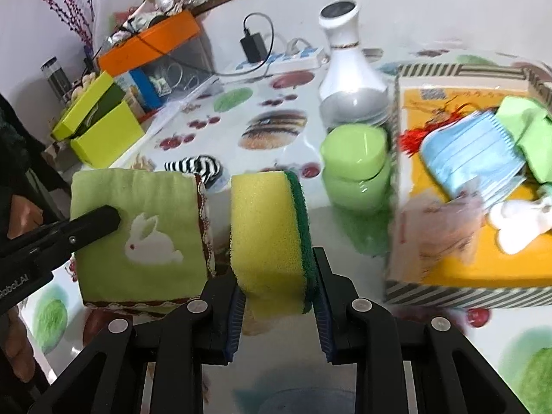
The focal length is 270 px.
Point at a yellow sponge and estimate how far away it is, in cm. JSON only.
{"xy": [264, 231], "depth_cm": 9.0}
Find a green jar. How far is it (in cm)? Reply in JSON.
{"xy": [356, 169], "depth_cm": 17.9}
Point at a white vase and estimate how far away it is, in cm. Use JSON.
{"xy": [348, 89], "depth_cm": 26.6}
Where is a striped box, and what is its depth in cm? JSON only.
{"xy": [492, 293], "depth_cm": 10.0}
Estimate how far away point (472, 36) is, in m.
0.386
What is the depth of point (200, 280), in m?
0.179
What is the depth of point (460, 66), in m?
0.280
